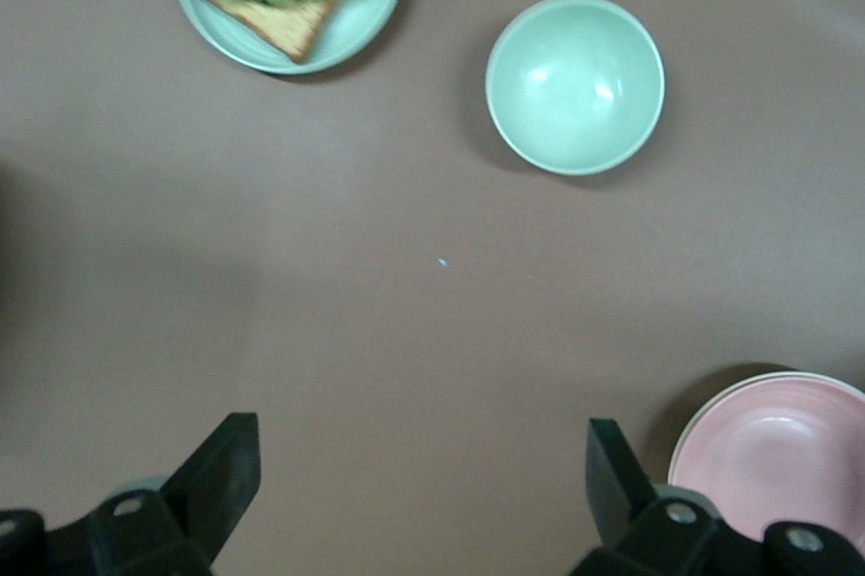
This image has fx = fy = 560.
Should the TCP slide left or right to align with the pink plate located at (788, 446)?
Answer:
right
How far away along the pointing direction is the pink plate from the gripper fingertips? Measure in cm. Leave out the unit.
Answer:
29
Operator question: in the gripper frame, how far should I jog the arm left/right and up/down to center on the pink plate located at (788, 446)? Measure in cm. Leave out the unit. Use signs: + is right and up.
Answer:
(29, -14)
